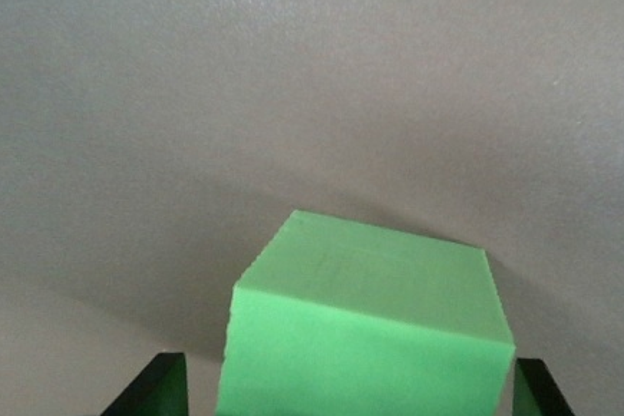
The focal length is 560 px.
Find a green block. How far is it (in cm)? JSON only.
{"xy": [370, 349], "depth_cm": 11.7}
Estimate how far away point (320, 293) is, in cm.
12.1
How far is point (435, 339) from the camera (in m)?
0.12
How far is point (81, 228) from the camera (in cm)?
18.0
